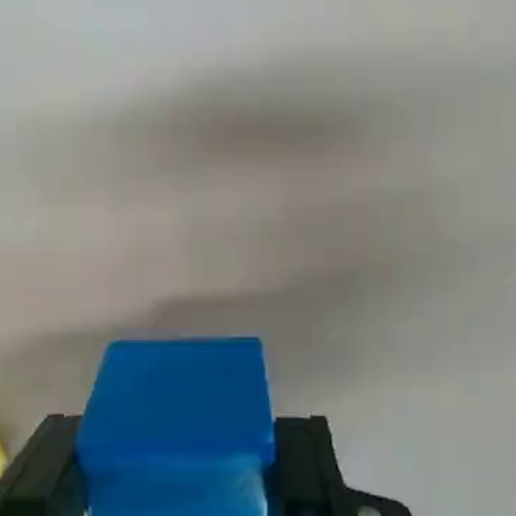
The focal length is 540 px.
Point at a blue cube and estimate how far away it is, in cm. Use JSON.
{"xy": [176, 463], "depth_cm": 11.9}
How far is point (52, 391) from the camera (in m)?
0.240
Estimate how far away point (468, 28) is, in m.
0.175
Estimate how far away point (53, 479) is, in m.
0.110
